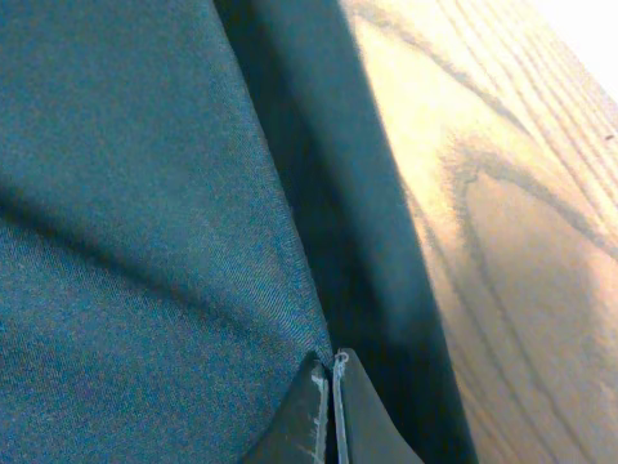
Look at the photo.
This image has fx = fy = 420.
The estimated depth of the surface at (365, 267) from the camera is 15 cm.
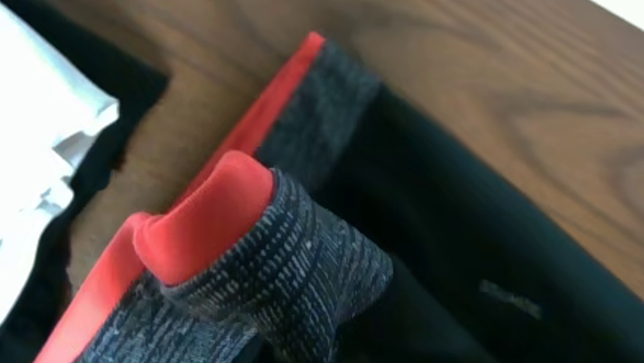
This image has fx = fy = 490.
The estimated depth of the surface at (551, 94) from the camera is 32 cm.
